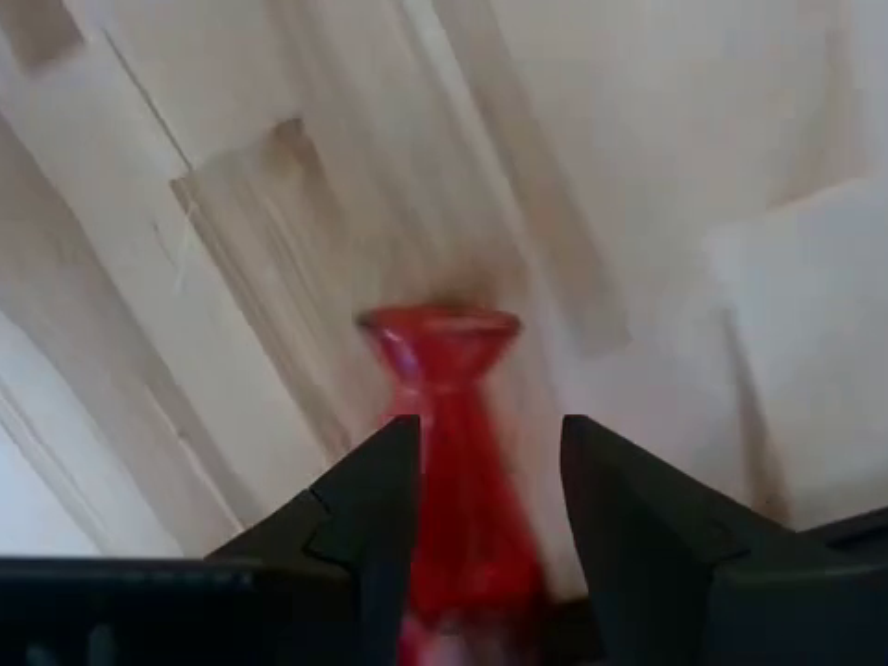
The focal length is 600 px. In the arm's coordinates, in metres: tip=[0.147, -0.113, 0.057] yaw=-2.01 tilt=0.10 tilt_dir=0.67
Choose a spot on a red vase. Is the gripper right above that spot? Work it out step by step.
Red vase: at (443, 343)
Going straight down, the gripper lands at: (501, 341)
Offset right in the picture ≈ -0.014 m
Offset up in the picture ≈ 0.004 m
Picture right, in the arm's axes = (cos(yaw), sin(yaw)) = (cos(-2.01), sin(-2.01)) = (-0.425, -0.905)
Picture up, in the arm's axes = (-sin(yaw), cos(yaw)) = (0.905, -0.425)
Move = offset right × picture right + offset up × picture up = -0.014 × (-0.425, -0.905) + 0.004 × (0.905, -0.425) = (0.010, 0.011) m
New position = tip + move = (0.147, -0.113) + (0.010, 0.011) = (0.157, -0.102) m
Distance to move = √(0.010² + 0.011²) = 0.015 m
Lined up (within 0.02 m)? 0.015 < 0.02, so yes
